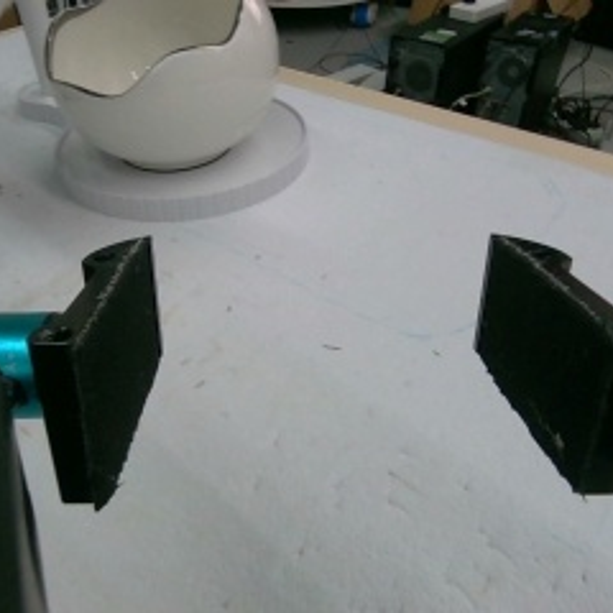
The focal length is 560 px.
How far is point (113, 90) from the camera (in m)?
0.354
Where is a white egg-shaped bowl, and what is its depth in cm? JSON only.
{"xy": [162, 65], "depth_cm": 26.8}
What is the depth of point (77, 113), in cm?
30.1
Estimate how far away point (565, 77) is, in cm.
169.5
